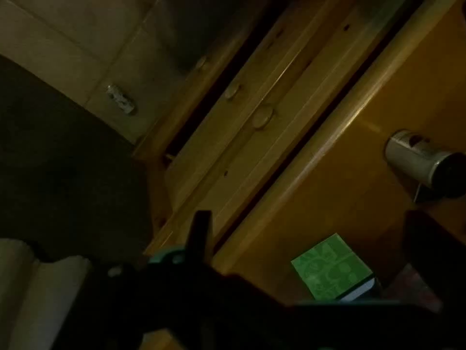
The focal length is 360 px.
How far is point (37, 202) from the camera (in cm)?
102.7
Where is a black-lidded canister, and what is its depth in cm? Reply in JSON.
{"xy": [417, 155], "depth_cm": 37.2}
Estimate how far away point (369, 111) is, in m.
0.387
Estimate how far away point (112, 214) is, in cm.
109.6
